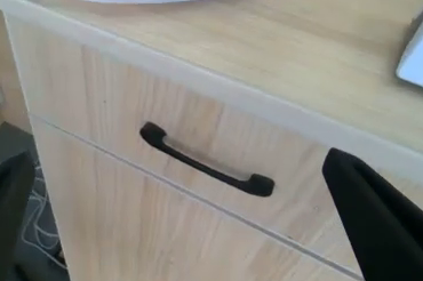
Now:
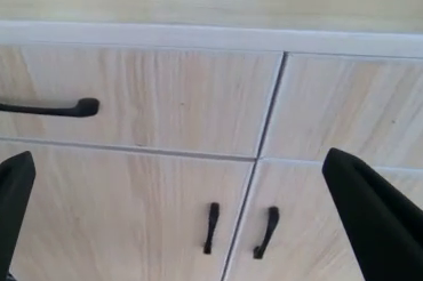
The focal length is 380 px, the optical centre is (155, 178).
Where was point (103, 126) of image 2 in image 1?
[261, 205]
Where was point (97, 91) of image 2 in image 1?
[280, 176]
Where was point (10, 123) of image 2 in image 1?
[162, 163]
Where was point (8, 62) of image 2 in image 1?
[201, 113]
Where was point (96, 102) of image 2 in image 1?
[272, 184]
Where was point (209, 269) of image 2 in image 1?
out of view
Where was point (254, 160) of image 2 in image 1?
out of view
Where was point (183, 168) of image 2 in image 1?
[323, 276]
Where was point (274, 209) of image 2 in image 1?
out of view
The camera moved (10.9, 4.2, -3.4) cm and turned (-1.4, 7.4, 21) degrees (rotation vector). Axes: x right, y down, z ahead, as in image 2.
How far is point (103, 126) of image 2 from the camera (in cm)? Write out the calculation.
In image 1: (261, 205)
Lens distortion: small
Without the rotation = (261, 205) rotated by (1.4, -7.4, -21) degrees = (212, 165)
Parallax in x = 212 - 103 = 109 px
Pixels from centre = 212 - 155 = 57 px
Depth = (focal length * move right - pixels from centre * move ahead) / parallax = (380 * 10.9 - 57 * (-3.4)) / 109 = (4142 - (-193.8)) / 109 = 4335.8 / 109 = 39.8 cm
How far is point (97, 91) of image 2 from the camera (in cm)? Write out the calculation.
In image 1: (280, 176)
Lens distortion: small
Without the rotation = (280, 176) rotated by (1.4, -7.4, -21) degrees = (218, 133)
Parallax in x = 218 - 97 = 121 px
Pixels from centre = 218 - 155 = 63 px
Depth = (focal length * move right - pixels from centre * move ahead) / parallax = (380 * 10.9 - 63 * (-3.4)) / 121 = (4142 - (-214.2)) / 121 = 4356.2 / 121 = 36.0 cm
